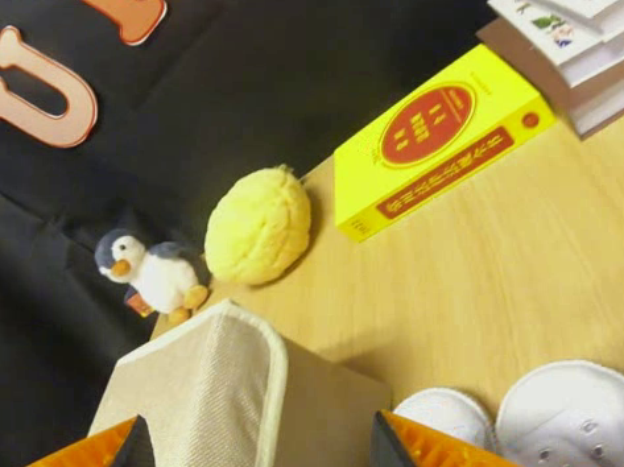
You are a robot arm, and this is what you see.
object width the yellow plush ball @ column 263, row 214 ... 13 cm
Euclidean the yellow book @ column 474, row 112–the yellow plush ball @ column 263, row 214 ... 28 cm
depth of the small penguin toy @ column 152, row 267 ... 74 cm
